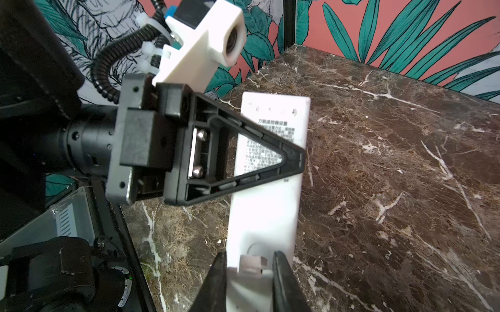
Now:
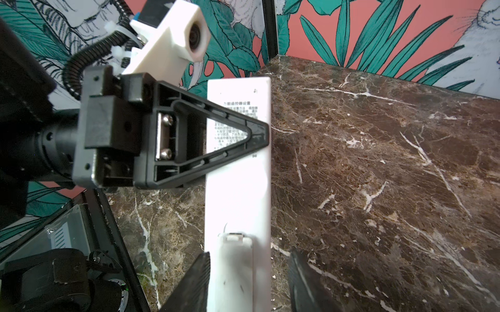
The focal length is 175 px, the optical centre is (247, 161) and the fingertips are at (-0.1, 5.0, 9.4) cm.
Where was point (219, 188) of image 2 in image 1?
[246, 209]
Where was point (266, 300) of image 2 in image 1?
out of view
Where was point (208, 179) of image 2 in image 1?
[235, 198]
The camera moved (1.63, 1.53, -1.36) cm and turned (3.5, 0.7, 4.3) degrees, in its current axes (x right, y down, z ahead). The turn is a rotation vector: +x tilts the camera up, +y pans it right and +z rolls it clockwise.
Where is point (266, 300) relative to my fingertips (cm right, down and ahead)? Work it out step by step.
In image 1: out of view, so can't triangulate
Depth by eye ≈ 11.6 cm
Right of the camera ≈ 1.2 cm
Down from the camera ≈ 8.6 cm
From the fingertips = (right, down, depth) - fingertips = (1.2, 8.6, 11.6) - (-0.1, 5.0, 9.4) = (1.3, 3.6, 2.2) cm
Is that point where the fingertips would close? no
